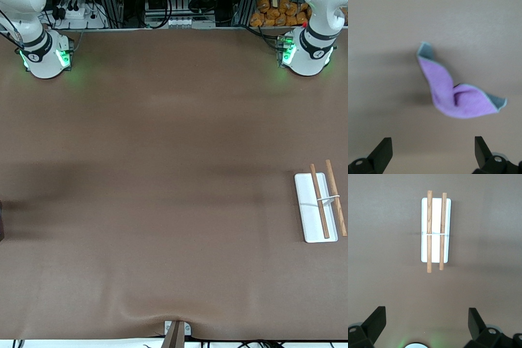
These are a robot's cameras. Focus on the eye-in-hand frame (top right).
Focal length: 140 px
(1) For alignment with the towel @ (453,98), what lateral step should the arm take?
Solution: Right 36 millimeters
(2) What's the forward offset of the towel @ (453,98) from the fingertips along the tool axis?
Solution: 167 millimeters
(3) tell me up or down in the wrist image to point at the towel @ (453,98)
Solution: Up
